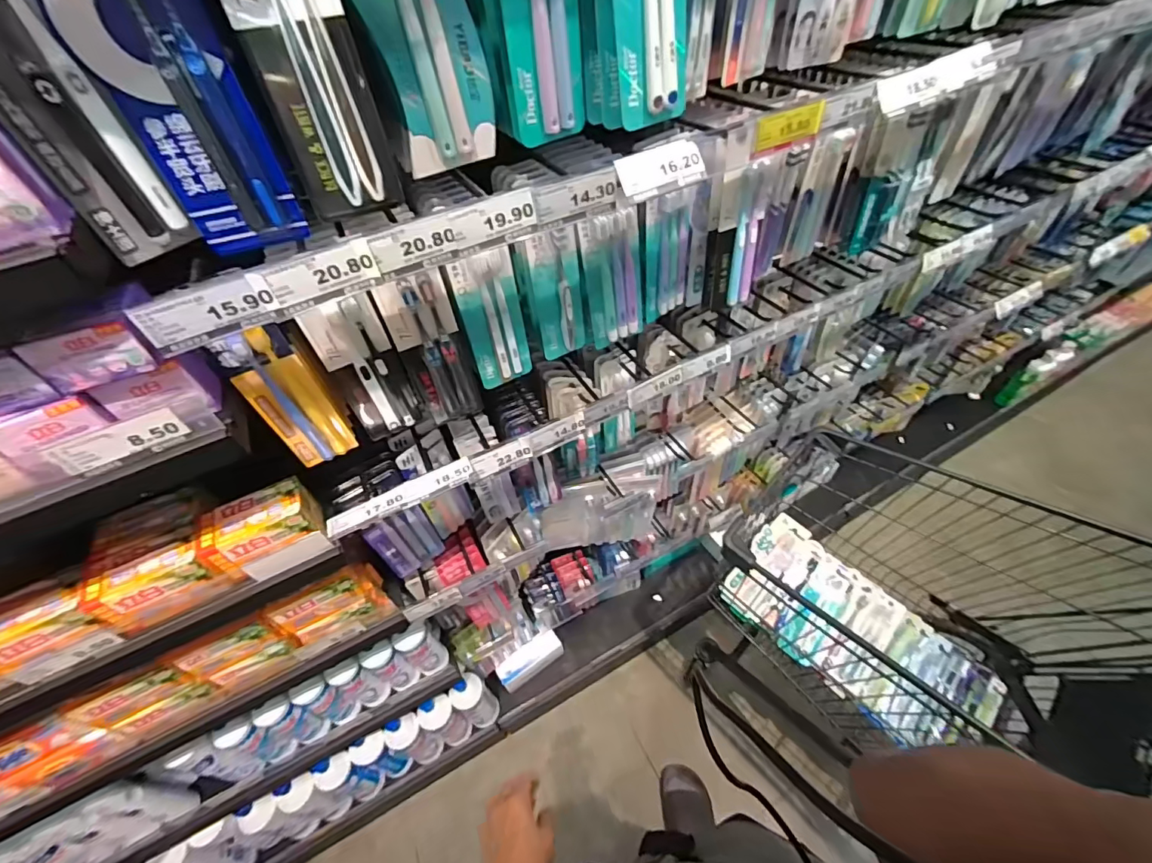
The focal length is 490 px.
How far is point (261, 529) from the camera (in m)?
0.552
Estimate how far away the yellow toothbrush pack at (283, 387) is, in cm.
51.5
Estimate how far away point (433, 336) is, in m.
0.537
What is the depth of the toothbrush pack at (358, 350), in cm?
53.8
